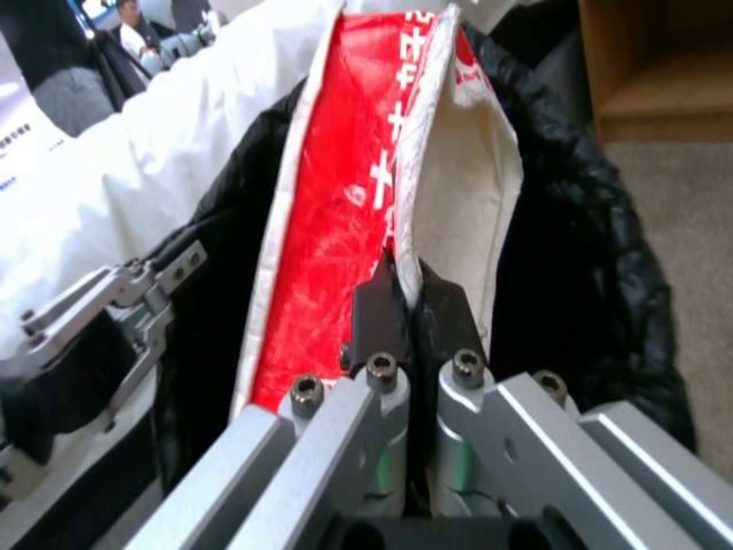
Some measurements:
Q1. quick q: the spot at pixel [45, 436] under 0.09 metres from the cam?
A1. no

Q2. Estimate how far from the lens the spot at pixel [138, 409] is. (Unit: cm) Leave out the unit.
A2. 54.7

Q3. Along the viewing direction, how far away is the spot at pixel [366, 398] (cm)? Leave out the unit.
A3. 7.9

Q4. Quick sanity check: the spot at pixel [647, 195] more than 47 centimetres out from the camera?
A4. yes

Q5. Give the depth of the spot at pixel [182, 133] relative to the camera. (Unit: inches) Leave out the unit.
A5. 20.0

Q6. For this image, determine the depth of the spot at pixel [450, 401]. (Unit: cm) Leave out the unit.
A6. 8.7

